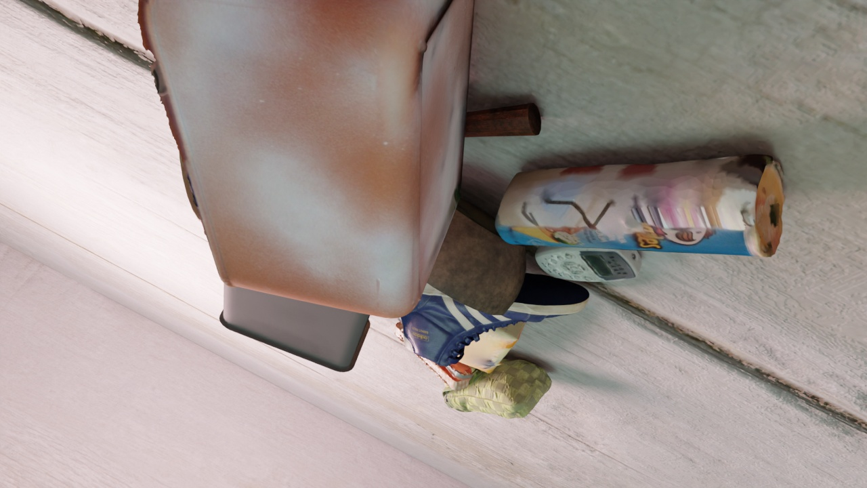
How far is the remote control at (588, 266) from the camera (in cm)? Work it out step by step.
Edge pixels: (536, 262), (640, 266)
Real size parallel to the image plane ≈ 11.1 cm
Size in pixels = √((640 - 536)² + (266 - 262)²) = 104 px
Focal length ≈ 620 px
Distance = focal length · real size / size in pixels = 620 · 11.1 / 104 = 66.2 cm
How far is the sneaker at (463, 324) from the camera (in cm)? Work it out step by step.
Edge pixels: (414, 353), (577, 284)
Real size parallel to the image plane ≈ 21.5 cm
Size in pixels = √((577 - 414)² + (353 - 284)²) = 177 px
Distance = focal length · real size / size in pixels = 620 · 21.5 / 177 = 75.3 cm
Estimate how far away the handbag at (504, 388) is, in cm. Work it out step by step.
Edge pixels: (444, 388), (549, 388)
Real size parallel to the image plane ≈ 17.6 cm
Size in pixels = 549 - 444 = 105 px
Distance = focal length · real size / size in pixels = 620 · 17.6 / 105 = 103.9 cm
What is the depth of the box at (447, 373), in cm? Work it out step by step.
Edge pixels: (395, 333), (469, 381)
Real size parallel to the image plane ≈ 14.8 cm
Size in pixels = √((469 - 395)² + (381 - 333)²) = 88 px
Distance = focal length · real size / size in pixels = 620 · 14.8 / 88 = 104.3 cm
